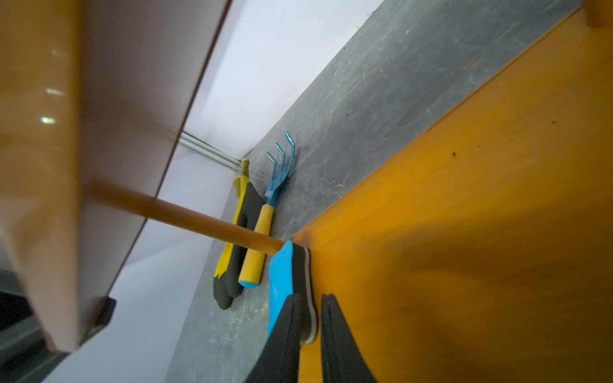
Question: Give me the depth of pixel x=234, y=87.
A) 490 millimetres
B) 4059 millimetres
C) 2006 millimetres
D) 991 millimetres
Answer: A)

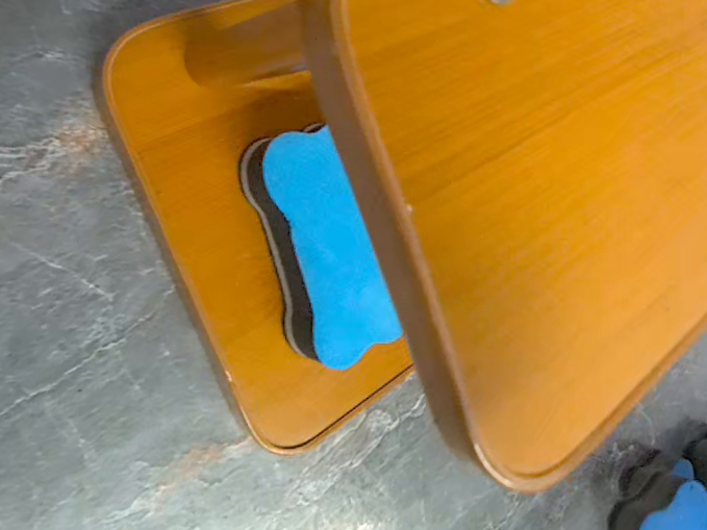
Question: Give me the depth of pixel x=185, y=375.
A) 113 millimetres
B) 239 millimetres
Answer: B)

